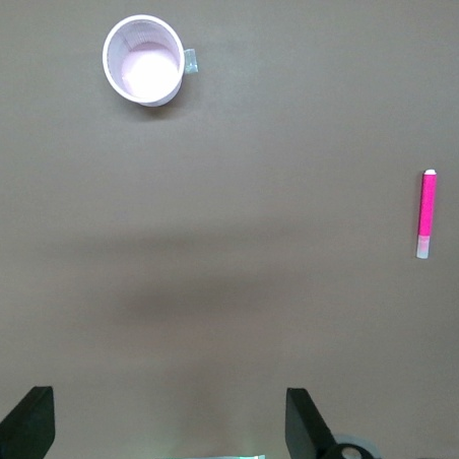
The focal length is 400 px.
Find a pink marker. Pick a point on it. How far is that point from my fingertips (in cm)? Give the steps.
Where the fingertips would meet: at (171, 396), depth ≈ 16.4 cm
Pink marker: at (429, 190), depth ≈ 56.6 cm
Ahead = object depth - fingertip depth = 56.6 - 16.4 = 40.2 cm
Right of the fingertips ≈ 34.8 cm
Down from the fingertips ≈ -14.6 cm
Total distance = √(ahead² + right² + down²) = √(40.2² + 34.8² + (-14.6)²) = 55.1 cm
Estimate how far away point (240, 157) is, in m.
0.55
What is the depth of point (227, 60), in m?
0.52
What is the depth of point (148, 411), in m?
0.67
